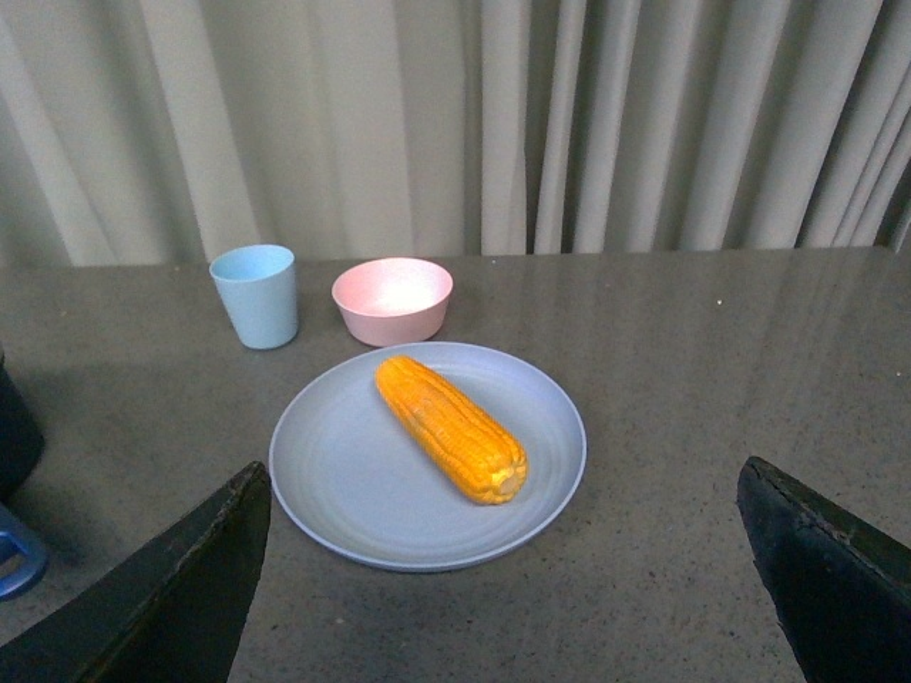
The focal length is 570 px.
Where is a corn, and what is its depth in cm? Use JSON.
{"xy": [463, 440], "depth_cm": 37.8}
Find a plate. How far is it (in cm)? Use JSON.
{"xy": [356, 483], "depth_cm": 40.0}
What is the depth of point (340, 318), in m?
0.610
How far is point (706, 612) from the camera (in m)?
0.321
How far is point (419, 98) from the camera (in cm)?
61.3
